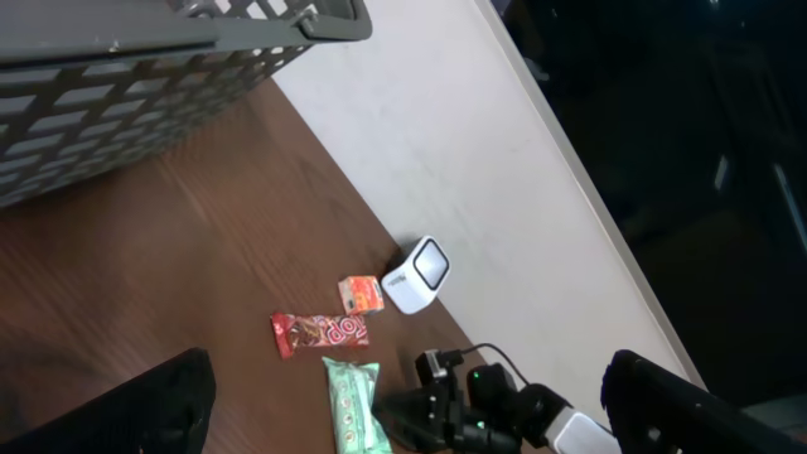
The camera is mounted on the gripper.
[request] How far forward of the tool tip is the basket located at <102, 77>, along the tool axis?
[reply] 11.1 cm
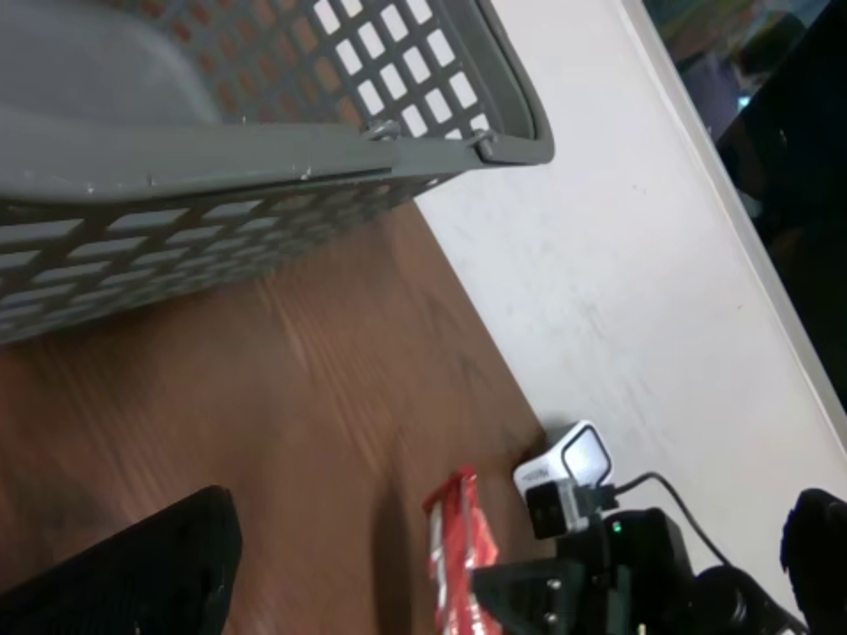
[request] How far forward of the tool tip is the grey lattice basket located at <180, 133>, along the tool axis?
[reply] 5.4 cm
